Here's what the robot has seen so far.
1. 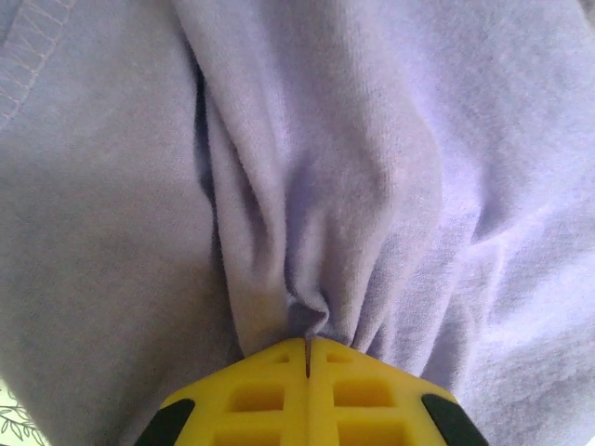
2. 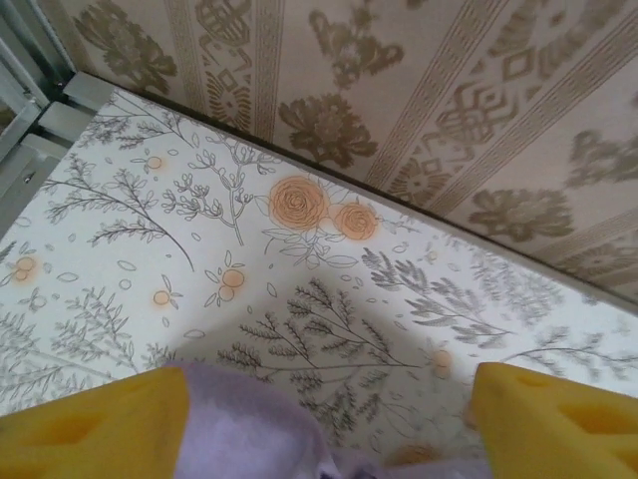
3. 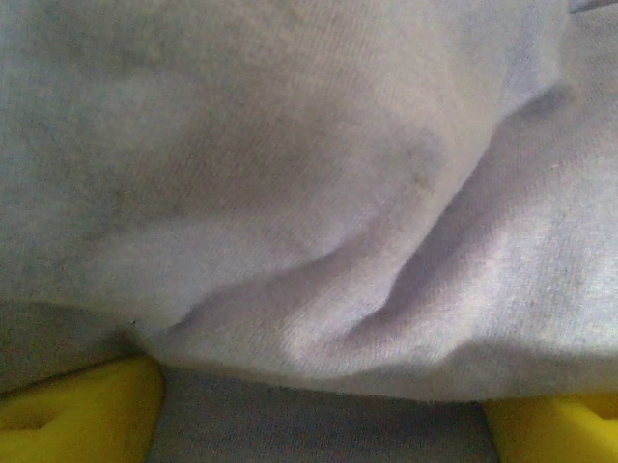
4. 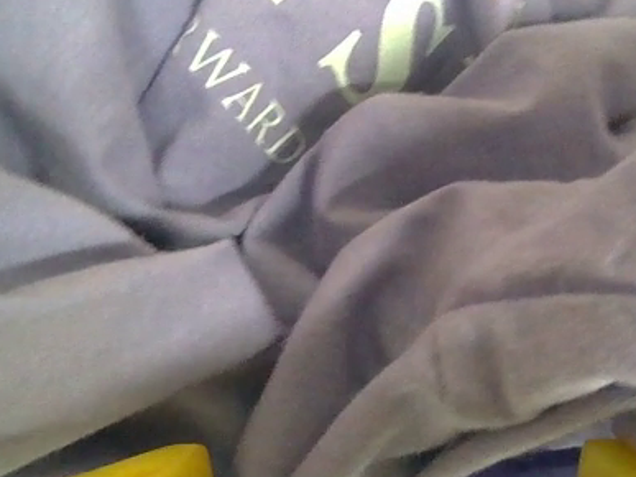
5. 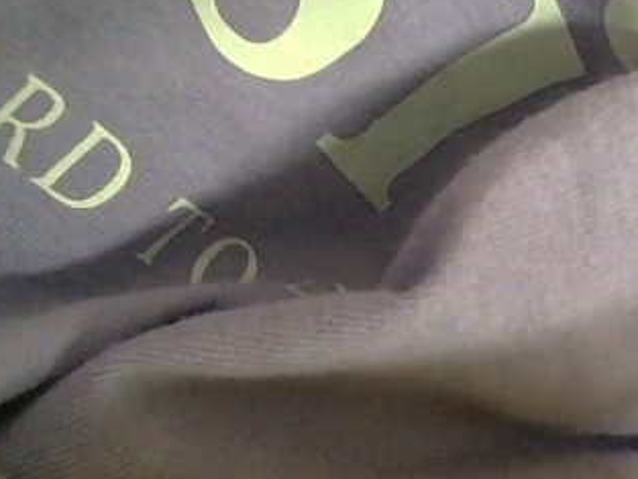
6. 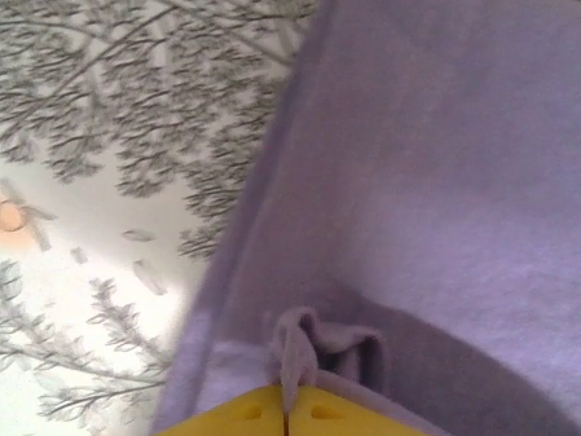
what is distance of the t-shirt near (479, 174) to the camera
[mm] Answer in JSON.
{"answer_mm": 101}
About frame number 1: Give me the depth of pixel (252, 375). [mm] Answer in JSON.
{"answer_mm": 72}
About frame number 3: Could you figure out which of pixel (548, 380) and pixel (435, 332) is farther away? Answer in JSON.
{"answer": "pixel (435, 332)"}
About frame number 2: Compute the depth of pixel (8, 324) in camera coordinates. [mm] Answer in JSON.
{"answer_mm": 211}
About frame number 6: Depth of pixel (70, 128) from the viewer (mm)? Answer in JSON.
{"answer_mm": 104}
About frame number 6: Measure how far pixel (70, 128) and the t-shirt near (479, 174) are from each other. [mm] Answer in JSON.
{"answer_mm": 84}
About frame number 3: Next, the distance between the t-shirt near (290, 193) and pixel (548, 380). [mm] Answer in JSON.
{"answer_mm": 69}
